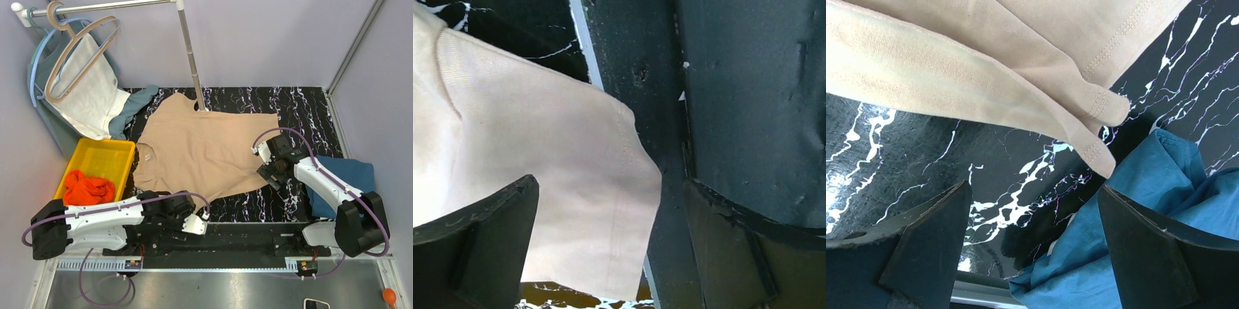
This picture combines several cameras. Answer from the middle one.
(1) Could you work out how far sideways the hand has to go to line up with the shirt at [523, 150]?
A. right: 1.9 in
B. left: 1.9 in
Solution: B.
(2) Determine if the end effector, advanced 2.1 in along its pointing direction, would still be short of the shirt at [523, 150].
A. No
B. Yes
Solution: A.
